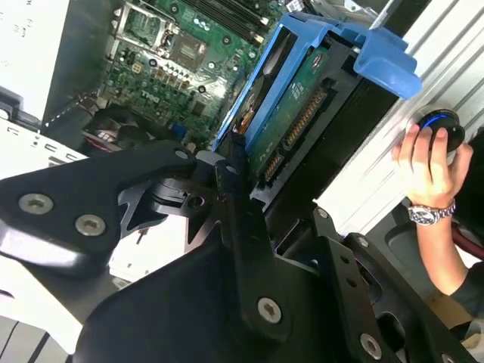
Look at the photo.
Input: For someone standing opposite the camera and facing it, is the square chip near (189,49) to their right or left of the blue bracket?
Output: right
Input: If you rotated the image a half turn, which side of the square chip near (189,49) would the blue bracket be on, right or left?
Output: left
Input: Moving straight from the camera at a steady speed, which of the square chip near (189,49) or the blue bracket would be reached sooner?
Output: the blue bracket
